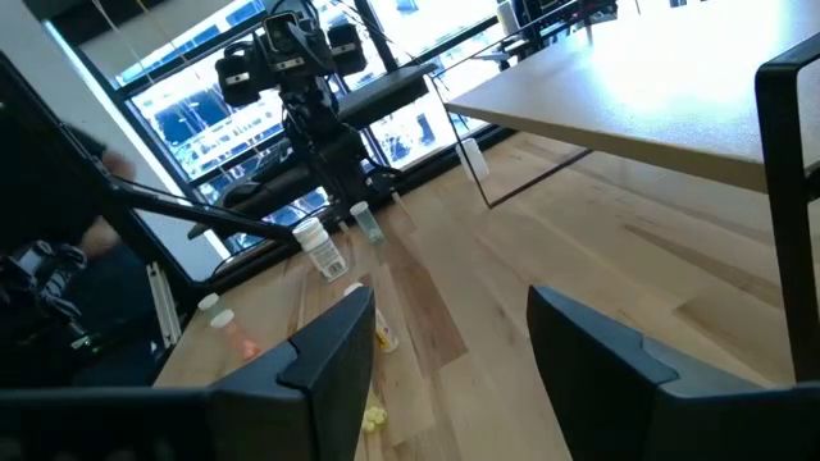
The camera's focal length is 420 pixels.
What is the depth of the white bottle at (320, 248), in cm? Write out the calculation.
Real size ≈ 8.8 cm
Opposite edges: (302, 222), (338, 275)
Size in the image = √((338 - 302)² + (275 - 222)²) = 64 px
Depth = focal length · real size / size in the image = 420 · 8.8 / 64 = 57.8 cm
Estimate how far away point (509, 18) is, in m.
2.739
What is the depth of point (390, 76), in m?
1.181
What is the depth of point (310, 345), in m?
0.071
